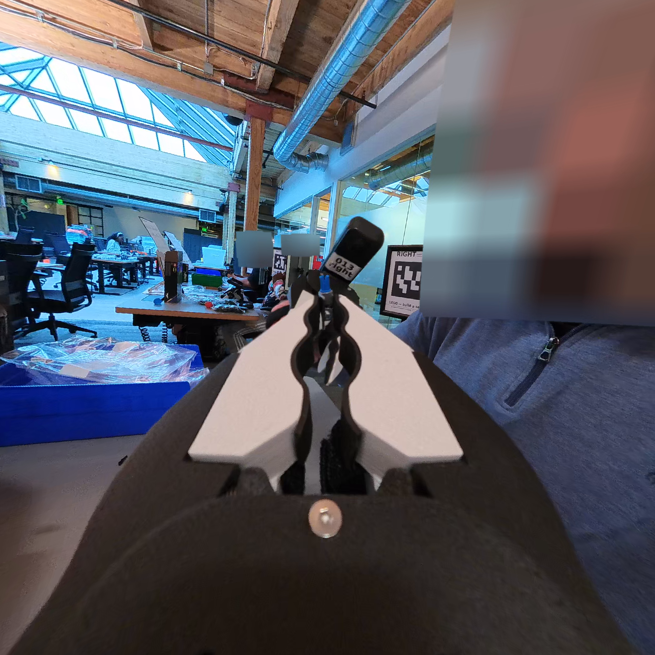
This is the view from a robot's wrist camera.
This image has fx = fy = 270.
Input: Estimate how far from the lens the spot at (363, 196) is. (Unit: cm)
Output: Roughly 383.8 centimetres from the viewpoint.
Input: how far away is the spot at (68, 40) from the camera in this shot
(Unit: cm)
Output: The spot at (68, 40) sits about 285.3 centimetres away.
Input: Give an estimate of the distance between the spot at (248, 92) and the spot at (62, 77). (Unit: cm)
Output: Around 340.2 centimetres.
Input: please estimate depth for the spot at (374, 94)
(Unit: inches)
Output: I'd estimate 129.4 inches.
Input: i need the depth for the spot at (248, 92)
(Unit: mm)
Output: 3490 millimetres or so.
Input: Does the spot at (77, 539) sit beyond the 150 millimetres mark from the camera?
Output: Yes
